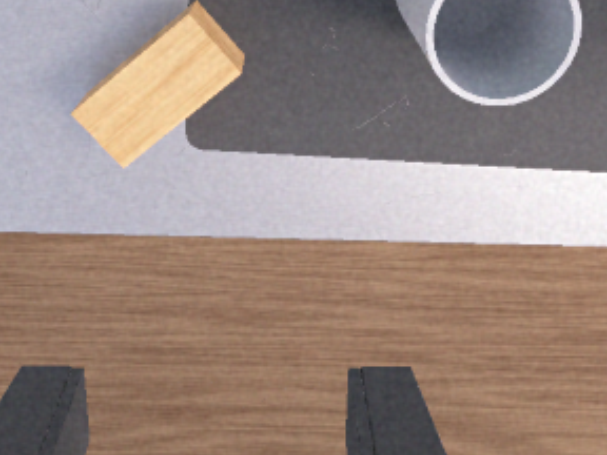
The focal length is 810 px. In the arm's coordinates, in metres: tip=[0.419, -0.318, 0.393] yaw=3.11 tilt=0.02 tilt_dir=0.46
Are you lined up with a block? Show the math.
Block: pixel (161, 85)
Where the gripper would land: (266, 19)
Error right in the image ≈ -0.054 m
Error up in the image ≈ -0.028 m
Image right, in the arm's axes = (cos(yaw), sin(yaw)) = (cos(3.11), sin(3.11)) = (-1.000, 0.032)
Image up, in the arm's axes = (-sin(yaw), cos(yaw)) = (-0.032, -1.000)
Move = error right × image right + error up × image up = -0.054 × (-1.000, 0.032) + (-0.028) × (-0.032, -1.000) = (0.055, 0.026) m
Target = tip + move = (0.419, -0.318) + (0.055, 0.026) = (0.474, -0.292) m
Length of the move = √(0.055² + 0.026²) = 0.061 m
Lined up (within 0.02 m)? 0.061 ≥ 0.02, so no
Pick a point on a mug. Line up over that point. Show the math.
Mug: pixel (496, 7)
Where the gripper would land: (266, 19)
Error right in the image ≈ 0.127 m
Error up in the image ≈ 0.009 m
Image right, in the arm's axes = (cos(yaw), sin(yaw)) = (cos(3.11), sin(3.11)) = (-1.000, 0.032)
Image up, in the arm's axes = (-sin(yaw), cos(yaw)) = (-0.032, -1.000)
Move = error right × image right + error up × image up = 0.127 × (-1.000, 0.032) + 0.009 × (-0.032, -1.000) = (-0.127, -0.005) m
Target = tip + move = (0.419, -0.318) + (-0.127, -0.005) = (0.292, -0.323) m
Length of the move = √((-0.127)² + (-0.005)²) = 0.127 m
Lined up to begin with (within 0.02 m)? 0.127 ≥ 0.02, so no
